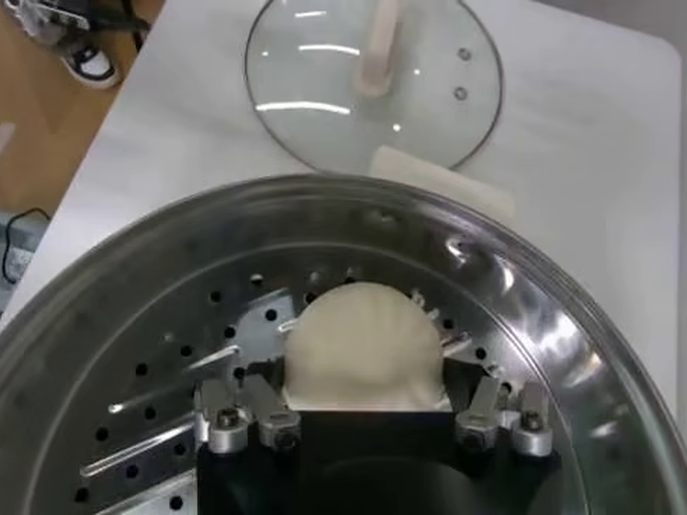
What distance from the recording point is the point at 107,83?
131.5 centimetres

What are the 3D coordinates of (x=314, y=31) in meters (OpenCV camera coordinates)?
(-0.033, -0.249, 0.513)

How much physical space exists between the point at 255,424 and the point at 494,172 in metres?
0.408

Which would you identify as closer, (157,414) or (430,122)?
(157,414)

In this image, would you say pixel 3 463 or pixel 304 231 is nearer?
pixel 3 463

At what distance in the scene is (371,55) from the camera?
1.429ft

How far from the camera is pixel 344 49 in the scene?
1.669 feet

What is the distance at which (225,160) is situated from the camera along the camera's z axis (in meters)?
0.454

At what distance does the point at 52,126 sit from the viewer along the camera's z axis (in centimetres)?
127.6

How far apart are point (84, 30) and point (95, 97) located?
0.576ft

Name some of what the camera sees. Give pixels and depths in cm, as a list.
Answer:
- lid (372, 77): 44.7 cm
- perforated floor (170, 405): 24.8 cm

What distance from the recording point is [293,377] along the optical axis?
9.15 inches

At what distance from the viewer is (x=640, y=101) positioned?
538mm

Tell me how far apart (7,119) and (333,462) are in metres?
1.524

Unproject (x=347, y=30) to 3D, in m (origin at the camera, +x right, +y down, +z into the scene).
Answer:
(0.004, -0.253, 0.519)

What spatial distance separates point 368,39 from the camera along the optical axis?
437 millimetres

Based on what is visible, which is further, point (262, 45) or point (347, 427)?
point (262, 45)

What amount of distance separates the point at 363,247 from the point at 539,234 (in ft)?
0.899
